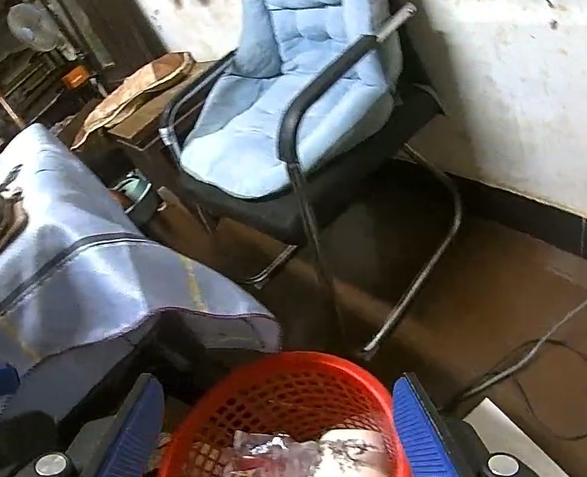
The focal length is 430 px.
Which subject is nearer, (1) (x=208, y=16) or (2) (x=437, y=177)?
(2) (x=437, y=177)

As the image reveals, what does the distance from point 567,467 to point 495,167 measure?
647mm

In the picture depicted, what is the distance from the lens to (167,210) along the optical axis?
1.790m

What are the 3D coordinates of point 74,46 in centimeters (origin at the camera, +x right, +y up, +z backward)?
(-136.2, 124.5, -222.8)

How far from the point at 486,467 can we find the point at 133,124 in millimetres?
1521

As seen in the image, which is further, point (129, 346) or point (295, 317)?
point (295, 317)

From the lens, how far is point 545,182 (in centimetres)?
78.3

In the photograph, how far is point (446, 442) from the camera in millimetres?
82

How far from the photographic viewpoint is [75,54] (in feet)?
7.514

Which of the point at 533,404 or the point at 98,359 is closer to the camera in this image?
the point at 98,359

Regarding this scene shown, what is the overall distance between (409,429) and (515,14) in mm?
741

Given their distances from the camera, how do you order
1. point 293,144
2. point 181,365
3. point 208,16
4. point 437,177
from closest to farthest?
point 181,365 → point 293,144 → point 437,177 → point 208,16

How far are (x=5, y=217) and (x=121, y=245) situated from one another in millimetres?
88

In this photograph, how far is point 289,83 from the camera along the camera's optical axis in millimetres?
945

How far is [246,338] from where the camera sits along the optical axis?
377 mm

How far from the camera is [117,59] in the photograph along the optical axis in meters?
1.728

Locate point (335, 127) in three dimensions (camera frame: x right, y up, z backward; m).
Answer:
(0.070, 0.183, -0.680)

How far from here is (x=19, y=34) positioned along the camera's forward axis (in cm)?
206.9

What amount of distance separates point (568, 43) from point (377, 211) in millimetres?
763

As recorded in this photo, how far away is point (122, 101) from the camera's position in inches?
58.52

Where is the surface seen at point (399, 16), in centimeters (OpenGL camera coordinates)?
(18.9, 39.9, -66.7)

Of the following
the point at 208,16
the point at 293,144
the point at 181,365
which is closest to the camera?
the point at 181,365

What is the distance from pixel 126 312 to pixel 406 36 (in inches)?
28.89
